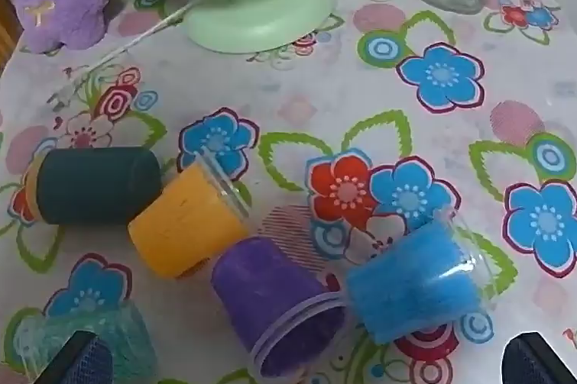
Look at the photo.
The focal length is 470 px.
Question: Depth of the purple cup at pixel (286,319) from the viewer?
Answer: 25.2 cm

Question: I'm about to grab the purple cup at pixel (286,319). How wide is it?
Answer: 5.9 cm

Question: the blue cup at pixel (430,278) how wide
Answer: 5.8 cm

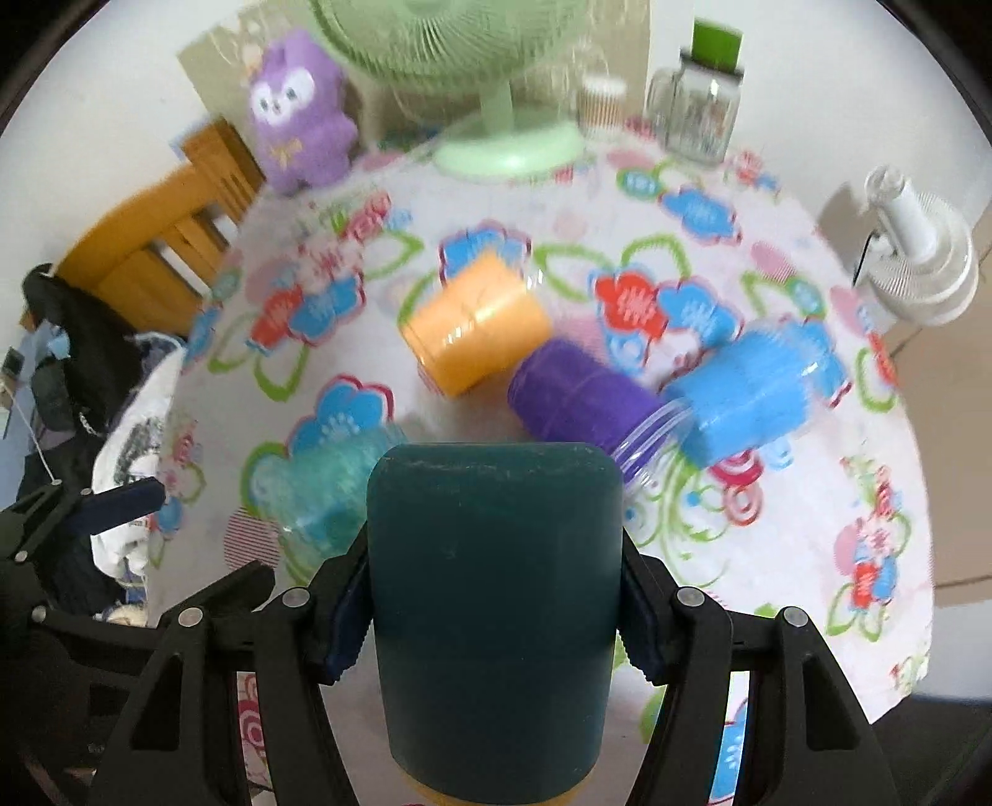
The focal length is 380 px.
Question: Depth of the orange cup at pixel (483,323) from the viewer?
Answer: 19.8 cm

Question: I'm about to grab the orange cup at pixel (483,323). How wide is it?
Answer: 7.0 cm

